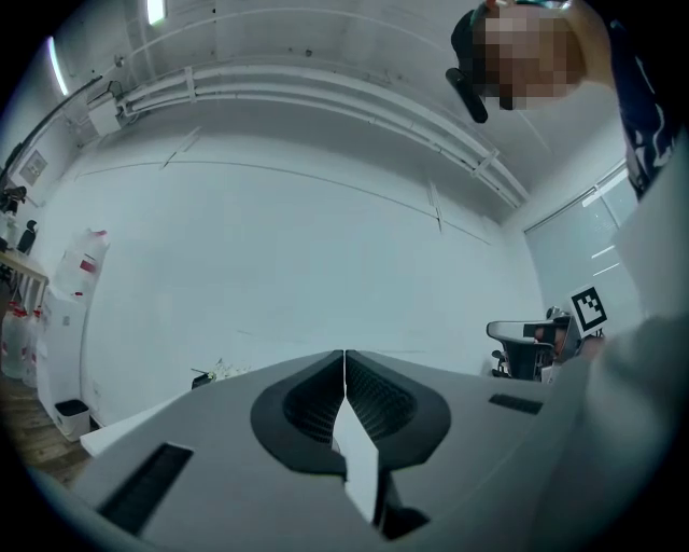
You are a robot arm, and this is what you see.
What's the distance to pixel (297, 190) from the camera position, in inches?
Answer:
It's roughly 40.0 in from the lens.
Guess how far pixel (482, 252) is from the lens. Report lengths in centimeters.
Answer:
About 138.8 cm.
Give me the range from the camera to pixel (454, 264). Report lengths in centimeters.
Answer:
118.3 cm.
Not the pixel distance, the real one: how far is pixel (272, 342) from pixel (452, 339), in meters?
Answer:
roughly 1.111 m
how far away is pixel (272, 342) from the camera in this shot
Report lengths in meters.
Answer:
Approximately 0.689 m.
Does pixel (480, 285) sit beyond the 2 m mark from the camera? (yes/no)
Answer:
no
